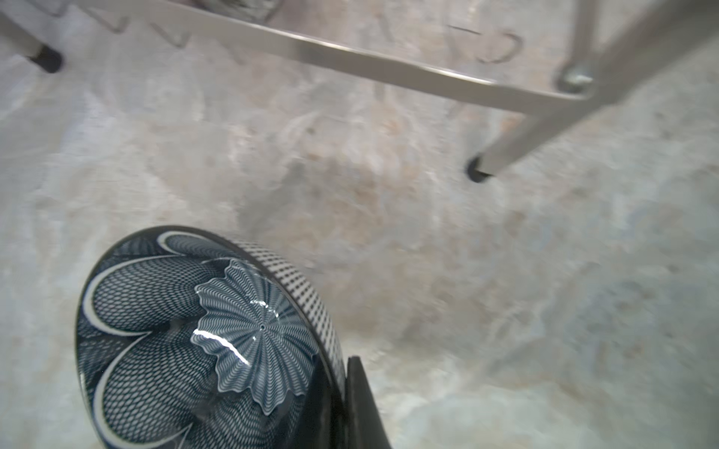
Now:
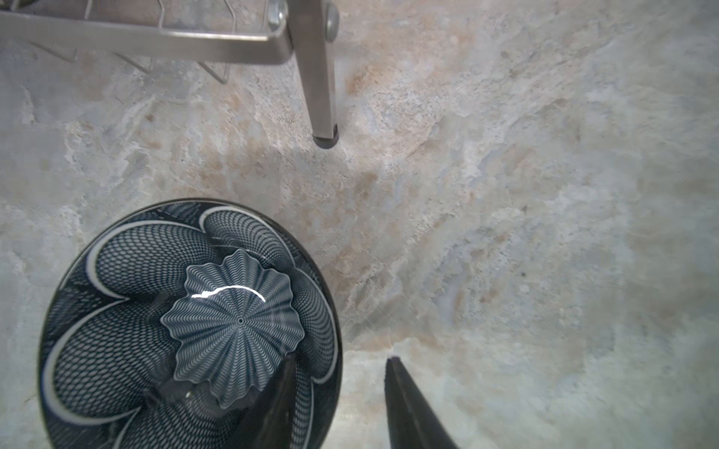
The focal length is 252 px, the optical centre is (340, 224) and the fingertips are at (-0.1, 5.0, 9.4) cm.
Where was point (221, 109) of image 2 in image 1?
[379, 131]
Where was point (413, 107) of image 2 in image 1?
[565, 154]
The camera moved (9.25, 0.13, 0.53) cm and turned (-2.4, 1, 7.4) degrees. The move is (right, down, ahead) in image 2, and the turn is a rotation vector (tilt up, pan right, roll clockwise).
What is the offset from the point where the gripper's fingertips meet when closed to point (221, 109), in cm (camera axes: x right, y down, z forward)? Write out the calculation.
Same point in image 1: (379, 131)
Lens distortion: small
Corrected for the turn = (379, 131) rotated by (2.4, -1, -7.4) degrees = (362, 115)
Parallax in x = 362 - 221 = 141 px
Pixels from centre = 362 - 340 = 22 px
Depth = (focal length * move right - pixels from centre * move ahead) / parallax = (252 * 9.25 - 22 * 0.53) / 141 = (2331 - 11.66) / 141 = 2319.34 / 141 = 16.4 cm
Right of the camera: about -7.7 cm
Down from the camera: about -7.1 cm
From the fingertips = (right, down, depth) - fingertips = (-7.7, -7.1, 16.4) - (-0.1, 5.0, 9.4) = (-7.6, -12.1, 7.0) cm
Between the fingers? no
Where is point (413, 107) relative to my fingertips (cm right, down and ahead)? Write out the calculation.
Same point in image 1: (565, 154)
Lens distortion: small
Corrected for the turn = (565, 154) rotated by (2.4, -1, -7.4) degrees = (549, 115)
Parallax in x = 549 - 413 = 136 px
Pixels from centre = 549 - 340 = 209 px
Depth = (focal length * move right - pixels from centre * move ahead) / parallax = (252 * 9.25 - 209 * 0.53) / 136 = (2331 - 110.77) / 136 = 2220.23 / 136 = 16.3 cm
Right of the camera: about 4.7 cm
Down from the camera: about -7.1 cm
From the fingertips = (right, down, depth) - fingertips = (4.7, -7.1, 16.3) - (-0.1, 5.0, 9.4) = (4.8, -12.1, 6.9) cm
Between the fingers? no
